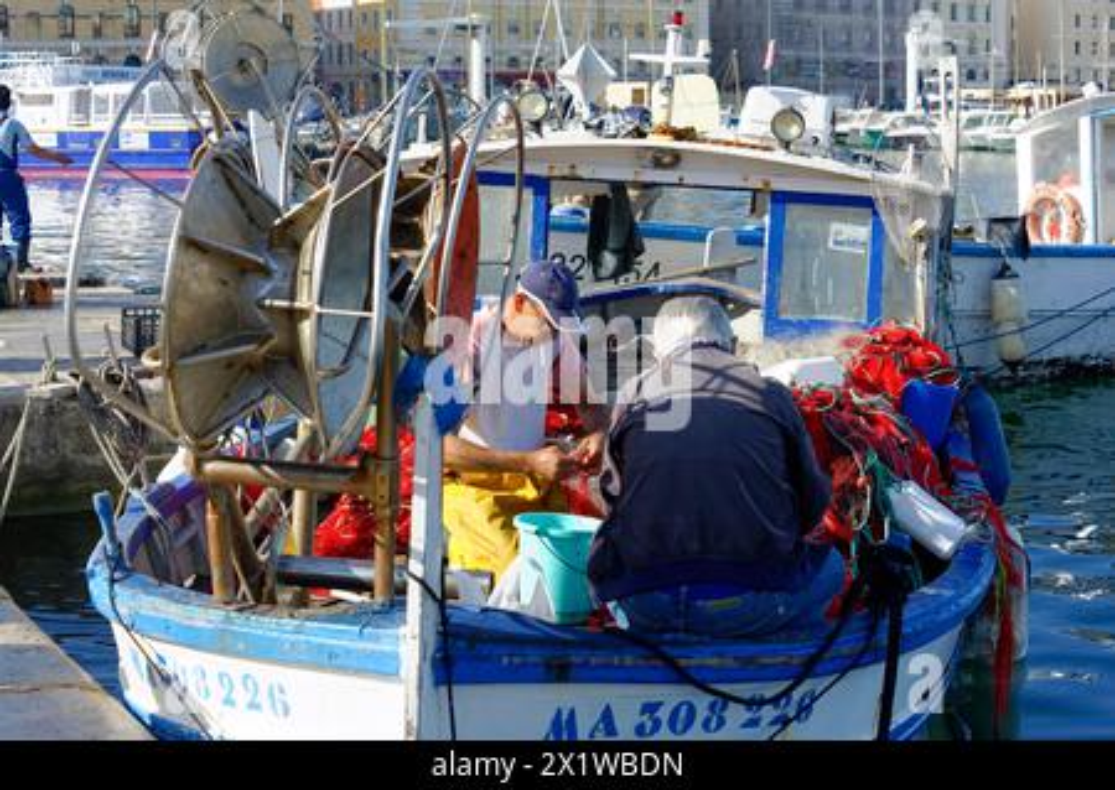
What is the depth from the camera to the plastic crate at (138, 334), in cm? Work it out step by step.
Opposite edges: (138, 305), (138, 357)
Actual span across the view: about 34.8 cm
Apparent span = 357 - 305 = 52 px
Focal length: about 1940 px
Depth = focal length * actual span / apparent span = 1940 * 34.8 / 52 = 1298.3 cm
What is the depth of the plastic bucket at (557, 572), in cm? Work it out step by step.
Opposite edges: (558, 513), (559, 623)
Actual span across the view: about 35.0 cm
Apparent span = sqrt((559 - 558)^2 + (623 - 513)^2) = 110 px
Depth = focal length * actual span / apparent span = 1940 * 35.0 / 110 = 617.3 cm
